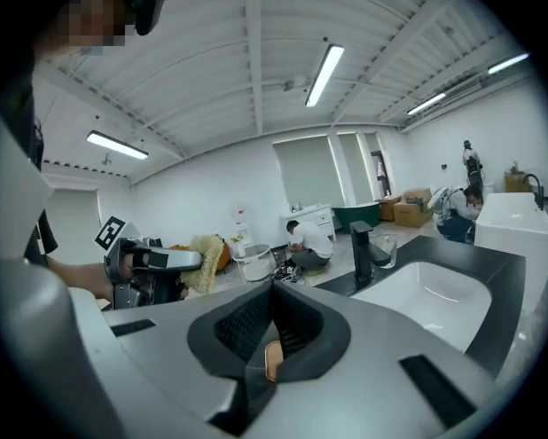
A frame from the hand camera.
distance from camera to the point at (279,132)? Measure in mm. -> Its depth is about 2887 mm.
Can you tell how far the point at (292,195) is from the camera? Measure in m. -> Depth: 3.058 m.
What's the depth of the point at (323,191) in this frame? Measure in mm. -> It's roughly 3155 mm from the lens.
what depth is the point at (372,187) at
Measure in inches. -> Approximately 126.1 in.
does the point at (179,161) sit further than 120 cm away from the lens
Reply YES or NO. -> YES
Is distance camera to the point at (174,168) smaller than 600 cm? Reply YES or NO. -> YES
